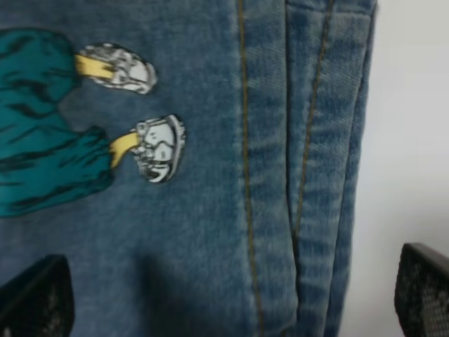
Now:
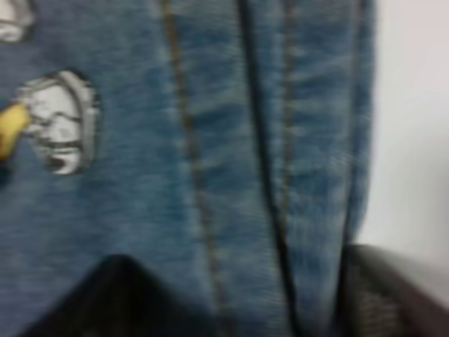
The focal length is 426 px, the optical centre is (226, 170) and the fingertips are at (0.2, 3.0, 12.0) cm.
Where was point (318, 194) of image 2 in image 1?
[322, 204]
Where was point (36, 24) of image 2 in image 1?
[157, 84]
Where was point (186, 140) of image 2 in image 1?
[244, 164]
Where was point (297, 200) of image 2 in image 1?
[308, 208]
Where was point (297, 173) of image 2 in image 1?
[309, 191]
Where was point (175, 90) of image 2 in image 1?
[242, 132]
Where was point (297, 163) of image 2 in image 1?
[310, 184]
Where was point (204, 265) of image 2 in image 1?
[245, 249]
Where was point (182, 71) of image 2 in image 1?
[248, 121]
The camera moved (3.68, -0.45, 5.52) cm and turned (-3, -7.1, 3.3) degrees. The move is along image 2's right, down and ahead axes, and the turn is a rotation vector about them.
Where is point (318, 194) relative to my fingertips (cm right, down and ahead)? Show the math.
Match in image 1: (322, 204)
Lens distortion: small
Corrected for the turn = (322, 204) rotated by (3, 7.1, -3.3) degrees = (380, 175)
Parallax in x = 380 - 318 = 62 px
Pixels from centre = 380 - 226 = 154 px
Depth = (focal length * move right - pixels from centre * move ahead) / parallax = (426 * 3.68 - 154 * 5.52) / 62 = (1567.68 - 850.08) / 62 = 717.6 / 62 = 11.6 cm
Right of the camera = (x - centre x) * depth / focal length = (318 - 226) * 11.6 / 426 = 2.5 cm
Down from the camera = (y - centre y) * depth / focal length = (194 - 170) * 11.6 / 426 = 0.7 cm
Offset = (right, down, depth) - fingertips = (2.5, 0.7, 11.6) - (0.2, 3.0, 12.0) = (2.3, -2.3, -0.4) cm
If I closed now, would that point be between the fingertips? no
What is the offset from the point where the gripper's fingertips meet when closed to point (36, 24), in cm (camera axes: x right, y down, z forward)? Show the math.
Match in image 1: (157, 84)
Lens distortion: small
Corrected for the turn = (157, 84) rotated by (3, 7.1, -3.3) degrees = (204, 64)
Parallax in x = 204 - 36 = 168 px
Pixels from centre = 204 - 226 = -22 px
Depth = (focal length * move right - pixels from centre * move ahead) / parallax = (426 * 3.68 - (-22) * 5.52) / 168 = (1567.68 - (-121.44)) / 168 = 1689.12 / 168 = 10.1 cm
Right of the camera = (x - centre x) * depth / focal length = (36 - 226) * 10.1 / 426 = -4.5 cm
Down from the camera = (y - centre y) * depth / focal length = (24 - 170) * 10.1 / 426 = -3.5 cm
Offset = (right, down, depth) - fingertips = (-4.5, -3.5, 10.1) - (0.2, 3.0, 12.0) = (-4.7, -6.5, -1.9) cm
If I closed now, would that point be between the fingertips? no
